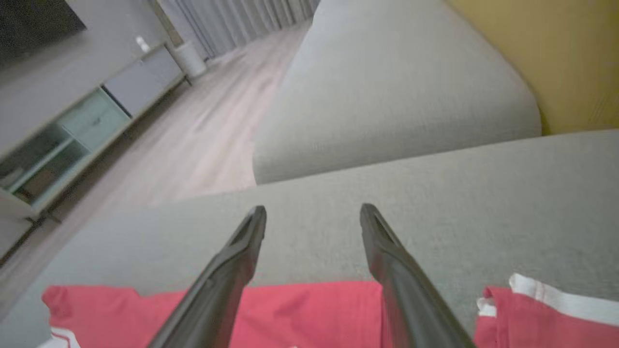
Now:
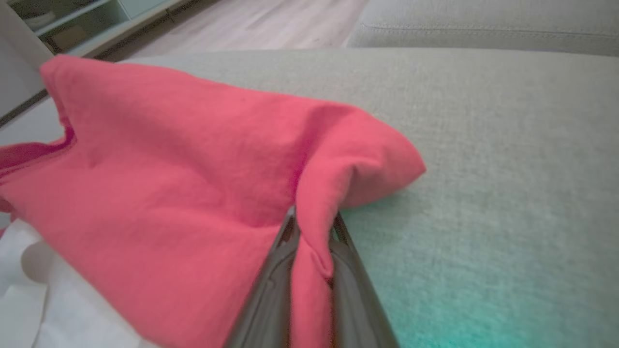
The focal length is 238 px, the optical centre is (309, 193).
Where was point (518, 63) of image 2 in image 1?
[300, 214]
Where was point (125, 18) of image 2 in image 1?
[87, 151]
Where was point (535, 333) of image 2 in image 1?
out of view
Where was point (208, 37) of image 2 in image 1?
[163, 147]
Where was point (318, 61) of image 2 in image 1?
[209, 226]
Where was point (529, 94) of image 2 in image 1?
[294, 244]
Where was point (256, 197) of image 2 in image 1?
out of view
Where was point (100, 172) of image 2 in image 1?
out of view
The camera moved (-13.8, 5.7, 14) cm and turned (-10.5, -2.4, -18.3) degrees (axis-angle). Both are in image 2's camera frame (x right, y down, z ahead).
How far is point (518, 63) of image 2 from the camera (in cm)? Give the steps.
In image 1: (300, 214)
Lens distortion: too large to triangulate
Depth ~ 15.3 cm
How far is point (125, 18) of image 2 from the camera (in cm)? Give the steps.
In image 1: (87, 151)
Lens distortion: too large to triangulate
Depth ~ 149.7 cm
